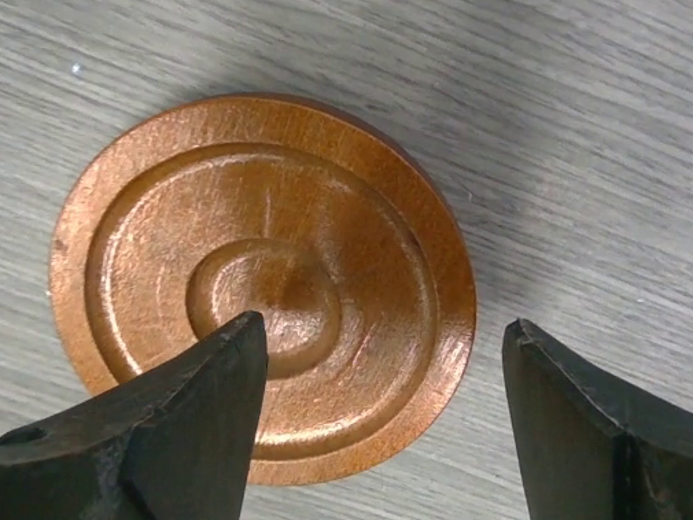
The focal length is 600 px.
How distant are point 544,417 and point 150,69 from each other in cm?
11.8

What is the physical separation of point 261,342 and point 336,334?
0.81 inches

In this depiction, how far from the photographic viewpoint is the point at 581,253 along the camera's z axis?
5.95 inches

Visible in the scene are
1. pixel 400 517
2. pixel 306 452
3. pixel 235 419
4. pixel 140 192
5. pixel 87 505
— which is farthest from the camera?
pixel 400 517

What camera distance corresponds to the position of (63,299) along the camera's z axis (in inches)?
6.20

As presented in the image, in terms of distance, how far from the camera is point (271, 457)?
0.170 meters

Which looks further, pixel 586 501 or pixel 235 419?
pixel 235 419

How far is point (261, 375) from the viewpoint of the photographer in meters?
0.146

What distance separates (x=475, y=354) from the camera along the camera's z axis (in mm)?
165

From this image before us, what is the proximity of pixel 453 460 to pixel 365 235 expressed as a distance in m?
0.080

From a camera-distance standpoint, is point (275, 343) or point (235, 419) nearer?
point (235, 419)

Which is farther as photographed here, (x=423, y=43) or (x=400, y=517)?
(x=400, y=517)

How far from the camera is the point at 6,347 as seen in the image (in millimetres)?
178

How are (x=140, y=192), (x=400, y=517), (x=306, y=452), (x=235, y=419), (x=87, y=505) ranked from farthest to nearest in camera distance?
(x=400, y=517)
(x=306, y=452)
(x=140, y=192)
(x=235, y=419)
(x=87, y=505)

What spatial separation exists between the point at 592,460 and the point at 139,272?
117 millimetres

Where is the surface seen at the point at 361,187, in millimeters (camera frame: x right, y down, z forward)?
(4, -17, 141)

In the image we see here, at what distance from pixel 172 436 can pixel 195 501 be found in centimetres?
1.7

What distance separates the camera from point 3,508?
0.174 feet

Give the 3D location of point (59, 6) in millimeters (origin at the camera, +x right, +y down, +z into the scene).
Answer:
(-66, -59, 142)

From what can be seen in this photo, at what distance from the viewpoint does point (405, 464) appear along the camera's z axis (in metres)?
0.181

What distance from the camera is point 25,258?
16.7cm

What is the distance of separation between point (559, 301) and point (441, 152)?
5.2 cm

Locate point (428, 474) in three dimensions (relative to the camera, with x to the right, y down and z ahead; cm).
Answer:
(2.6, 6.6, 18.1)
